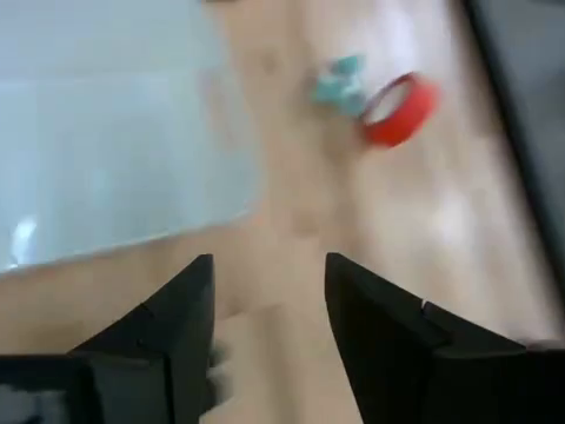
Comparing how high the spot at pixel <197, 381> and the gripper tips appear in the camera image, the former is lower.
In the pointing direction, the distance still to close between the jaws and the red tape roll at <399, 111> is 23.2 cm.
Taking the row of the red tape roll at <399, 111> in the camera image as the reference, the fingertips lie below it.
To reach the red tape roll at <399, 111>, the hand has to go right.
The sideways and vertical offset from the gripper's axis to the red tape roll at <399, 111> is 12.0 cm to the right and 2.0 cm up.
